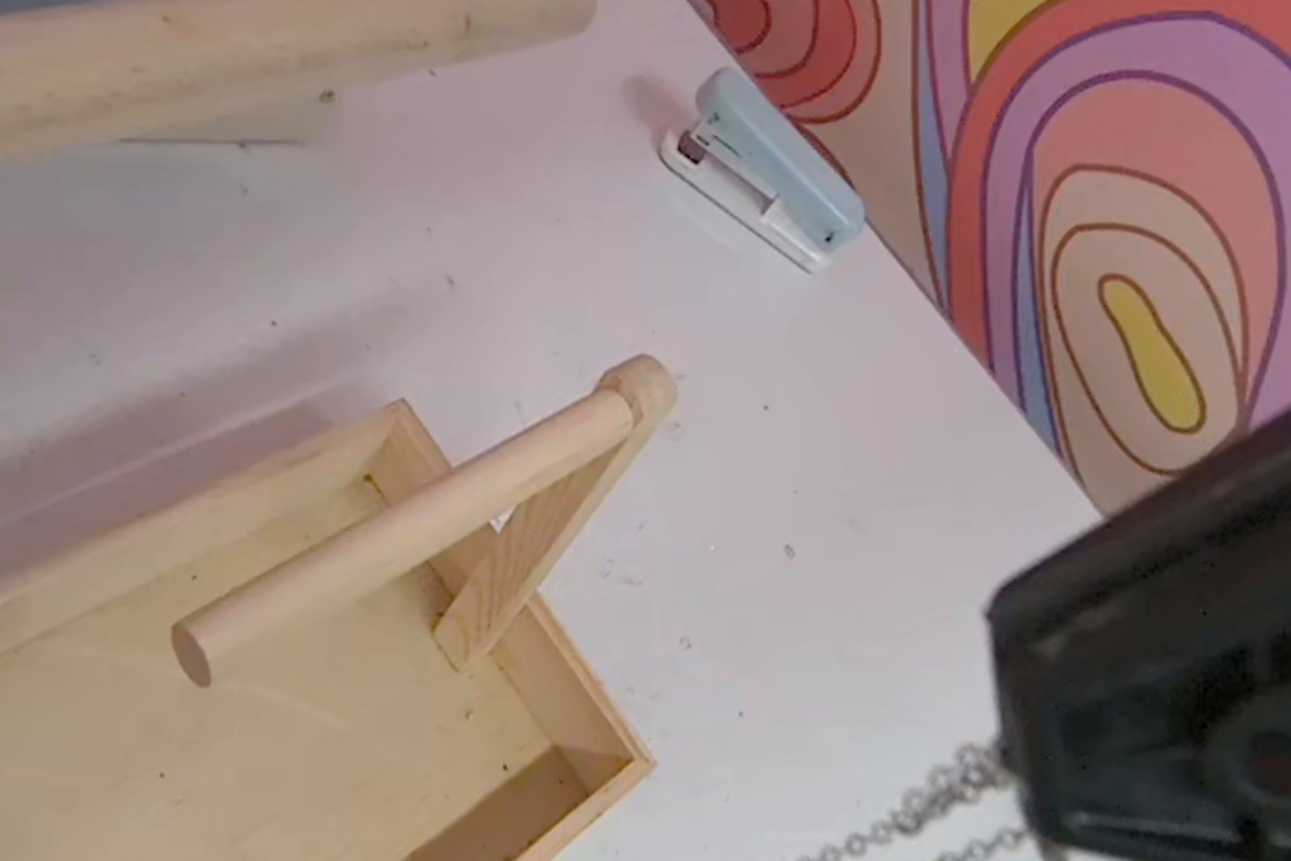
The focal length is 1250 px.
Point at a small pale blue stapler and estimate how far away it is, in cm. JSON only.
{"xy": [755, 163], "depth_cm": 62.3}
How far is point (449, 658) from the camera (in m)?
0.44
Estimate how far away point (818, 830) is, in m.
0.49
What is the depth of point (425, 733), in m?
0.42
